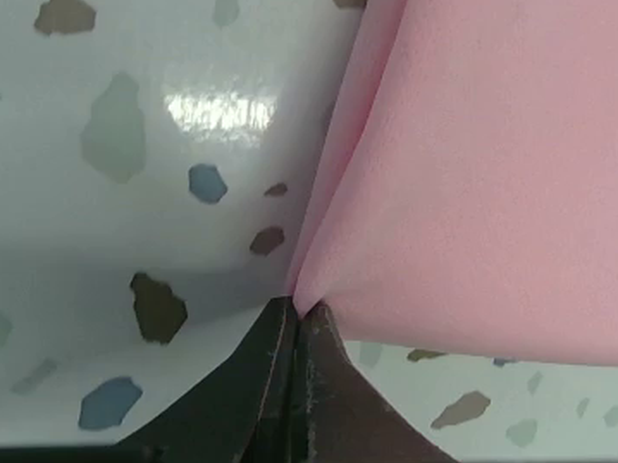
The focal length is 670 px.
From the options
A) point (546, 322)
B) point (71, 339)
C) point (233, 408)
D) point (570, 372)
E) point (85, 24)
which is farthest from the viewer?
point (570, 372)

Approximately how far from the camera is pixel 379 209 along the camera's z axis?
0.15m

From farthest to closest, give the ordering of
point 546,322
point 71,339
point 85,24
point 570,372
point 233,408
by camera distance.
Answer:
point 570,372, point 546,322, point 71,339, point 85,24, point 233,408

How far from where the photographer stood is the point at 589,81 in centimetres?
15.7

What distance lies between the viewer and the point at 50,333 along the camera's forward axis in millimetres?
142

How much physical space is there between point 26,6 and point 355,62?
62 millimetres

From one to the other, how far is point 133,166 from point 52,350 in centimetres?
4.4

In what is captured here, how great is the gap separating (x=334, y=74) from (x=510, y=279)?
70 mm

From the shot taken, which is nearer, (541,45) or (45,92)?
(45,92)

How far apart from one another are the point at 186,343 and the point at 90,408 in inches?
1.01

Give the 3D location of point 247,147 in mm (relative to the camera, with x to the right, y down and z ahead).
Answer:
(-13, -18, 141)

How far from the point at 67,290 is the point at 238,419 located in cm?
7.0

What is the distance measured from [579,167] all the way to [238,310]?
0.09m

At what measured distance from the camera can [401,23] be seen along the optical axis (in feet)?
0.44

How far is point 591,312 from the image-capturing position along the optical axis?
0.18 meters

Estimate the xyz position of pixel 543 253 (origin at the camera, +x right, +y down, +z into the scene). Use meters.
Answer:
(0.060, 0.006, 0.171)

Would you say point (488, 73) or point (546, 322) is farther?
point (546, 322)

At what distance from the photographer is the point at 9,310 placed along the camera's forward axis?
0.14 metres

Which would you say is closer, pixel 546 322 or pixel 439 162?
pixel 439 162

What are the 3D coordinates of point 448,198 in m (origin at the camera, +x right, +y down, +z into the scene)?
(0.032, -0.008, 0.154)

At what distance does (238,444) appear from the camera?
7.4 cm

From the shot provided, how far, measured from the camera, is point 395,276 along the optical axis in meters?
0.16

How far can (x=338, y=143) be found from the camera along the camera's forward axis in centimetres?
14.1
